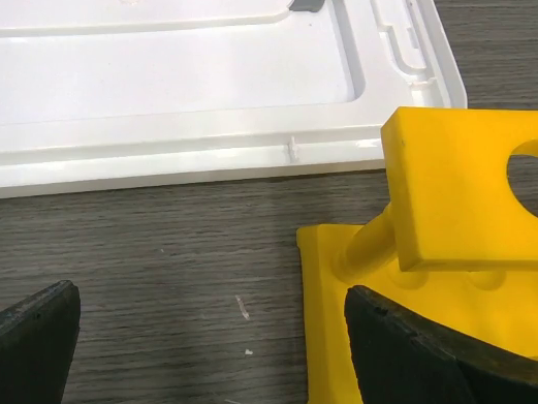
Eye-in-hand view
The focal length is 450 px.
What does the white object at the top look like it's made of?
It looks like it's made of smooth, shiny plastic.
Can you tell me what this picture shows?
A white plastic tray-like object and a yellow stand with a round hole sit on a dark wood-grain surface, with two black gripper fingers at the bottom edge.
How far does the point located at (x=113, y=82) sit from the gripper fingertips? (in m) Number only.
0.117
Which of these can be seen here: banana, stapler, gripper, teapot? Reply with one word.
Gripper
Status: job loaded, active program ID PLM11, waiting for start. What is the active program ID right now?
The active program ID is PLM11.
